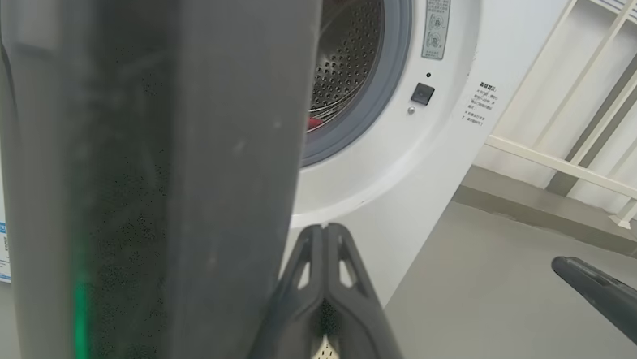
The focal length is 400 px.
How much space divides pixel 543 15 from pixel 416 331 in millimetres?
602

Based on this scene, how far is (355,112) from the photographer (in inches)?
17.78

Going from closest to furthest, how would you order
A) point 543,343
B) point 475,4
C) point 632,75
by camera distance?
point 475,4
point 543,343
point 632,75

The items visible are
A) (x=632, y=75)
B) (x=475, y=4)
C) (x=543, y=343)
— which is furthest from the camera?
(x=632, y=75)

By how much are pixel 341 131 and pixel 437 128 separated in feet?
0.37

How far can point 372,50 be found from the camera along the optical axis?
442 millimetres

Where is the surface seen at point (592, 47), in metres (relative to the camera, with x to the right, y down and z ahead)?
(0.899, -0.432, 1.255)

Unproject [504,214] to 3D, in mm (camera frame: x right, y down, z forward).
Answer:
(648, 122, 1372)

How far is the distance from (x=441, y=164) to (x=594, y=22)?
115.3cm

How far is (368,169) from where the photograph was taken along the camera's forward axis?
19.20 inches

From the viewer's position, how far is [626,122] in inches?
52.60

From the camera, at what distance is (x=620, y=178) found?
1.43 metres

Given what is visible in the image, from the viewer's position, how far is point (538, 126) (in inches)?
55.58

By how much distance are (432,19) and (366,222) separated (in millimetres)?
252

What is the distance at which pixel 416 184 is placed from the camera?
483 mm

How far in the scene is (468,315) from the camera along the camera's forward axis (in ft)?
2.85

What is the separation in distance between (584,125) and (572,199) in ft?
0.97

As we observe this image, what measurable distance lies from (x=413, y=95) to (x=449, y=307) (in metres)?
0.60

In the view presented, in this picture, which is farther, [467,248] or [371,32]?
[467,248]

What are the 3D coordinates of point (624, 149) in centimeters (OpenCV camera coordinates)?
(110.0, -10.6, 138.3)

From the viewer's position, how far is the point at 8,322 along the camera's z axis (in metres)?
0.53

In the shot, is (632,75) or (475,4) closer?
(475,4)
